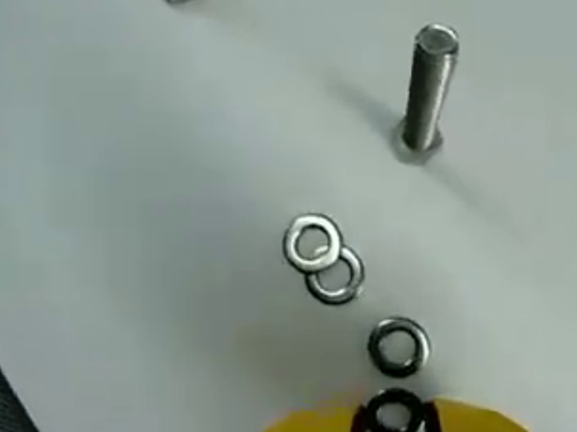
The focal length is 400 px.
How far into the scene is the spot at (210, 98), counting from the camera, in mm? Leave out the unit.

150

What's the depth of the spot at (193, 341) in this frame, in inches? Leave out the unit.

5

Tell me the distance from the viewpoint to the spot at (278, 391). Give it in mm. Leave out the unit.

125

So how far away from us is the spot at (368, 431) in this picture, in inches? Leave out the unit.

5

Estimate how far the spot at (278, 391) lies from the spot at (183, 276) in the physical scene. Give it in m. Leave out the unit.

0.05

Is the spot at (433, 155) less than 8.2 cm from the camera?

no

